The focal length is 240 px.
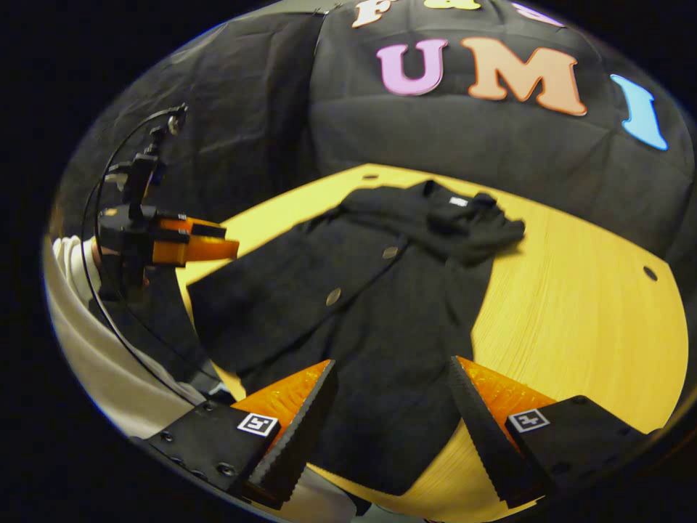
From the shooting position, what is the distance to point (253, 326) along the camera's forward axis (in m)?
0.269

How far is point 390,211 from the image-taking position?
0.412 metres

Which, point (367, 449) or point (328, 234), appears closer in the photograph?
point (367, 449)

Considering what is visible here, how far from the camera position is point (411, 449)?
0.131 metres

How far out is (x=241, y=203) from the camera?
3.082 feet

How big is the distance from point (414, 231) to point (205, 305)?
33.6 cm

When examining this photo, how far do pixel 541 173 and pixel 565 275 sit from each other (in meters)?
0.442

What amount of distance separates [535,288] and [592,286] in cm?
14.6

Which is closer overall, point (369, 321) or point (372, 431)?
point (372, 431)

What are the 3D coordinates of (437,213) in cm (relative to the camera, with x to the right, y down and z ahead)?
(13.4, -8.6, 34.5)

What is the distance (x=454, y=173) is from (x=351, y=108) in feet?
1.770

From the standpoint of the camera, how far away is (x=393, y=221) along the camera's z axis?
0.390 meters

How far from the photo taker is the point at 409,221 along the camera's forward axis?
0.379 m

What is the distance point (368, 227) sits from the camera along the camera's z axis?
402 millimetres

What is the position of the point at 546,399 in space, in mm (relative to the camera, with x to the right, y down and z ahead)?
(82, 65, 58)

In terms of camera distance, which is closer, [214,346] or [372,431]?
[372,431]

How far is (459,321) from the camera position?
237 millimetres

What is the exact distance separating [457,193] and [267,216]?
0.445 m

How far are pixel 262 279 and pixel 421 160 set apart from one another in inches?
28.71

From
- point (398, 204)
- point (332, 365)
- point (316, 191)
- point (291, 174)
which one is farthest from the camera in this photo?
point (291, 174)

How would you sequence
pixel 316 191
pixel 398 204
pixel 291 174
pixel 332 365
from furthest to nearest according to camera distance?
pixel 291 174 > pixel 316 191 > pixel 398 204 > pixel 332 365

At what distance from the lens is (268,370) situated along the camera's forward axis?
22.0 cm

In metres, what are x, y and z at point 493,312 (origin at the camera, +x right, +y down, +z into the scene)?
(0.170, 0.066, 0.240)
